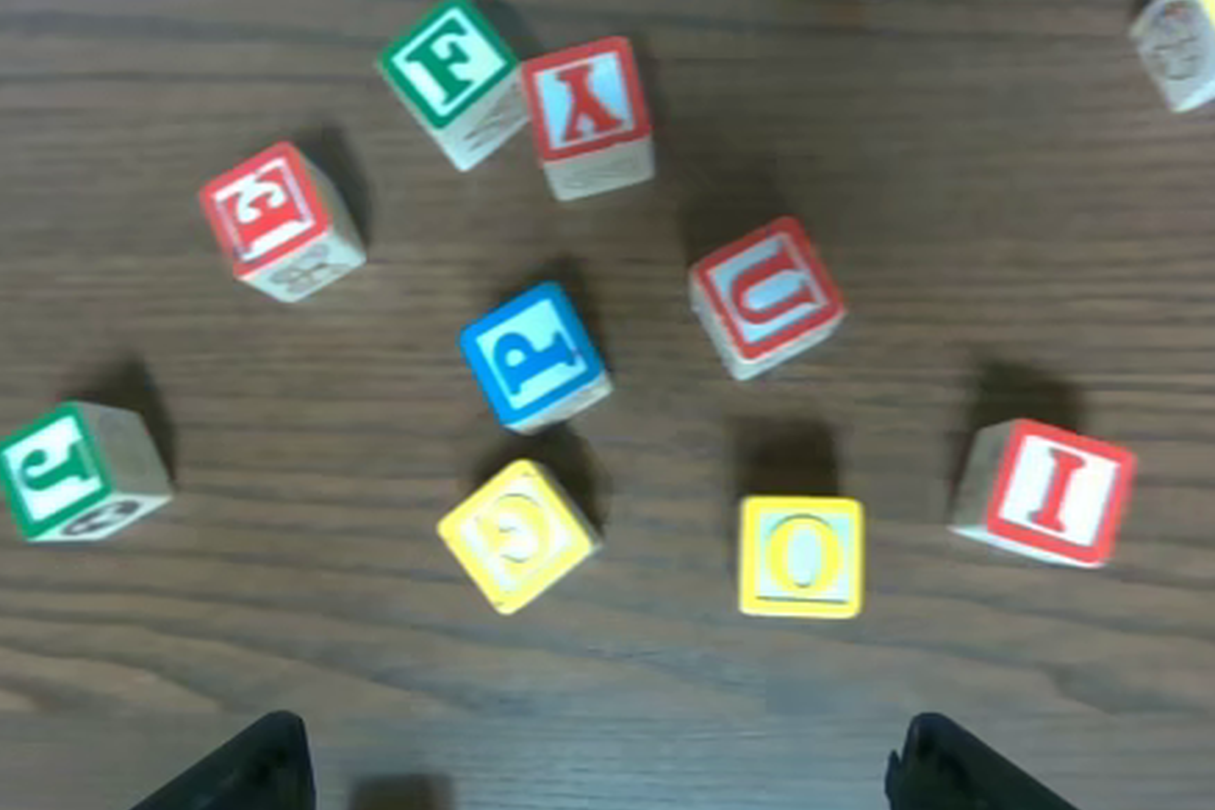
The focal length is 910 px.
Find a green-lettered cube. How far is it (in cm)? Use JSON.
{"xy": [79, 464], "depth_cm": 24.8}
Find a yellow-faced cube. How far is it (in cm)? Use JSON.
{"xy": [800, 572], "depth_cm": 22.6}
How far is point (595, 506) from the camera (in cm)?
26.3
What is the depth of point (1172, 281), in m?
0.250
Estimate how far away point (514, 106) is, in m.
0.258
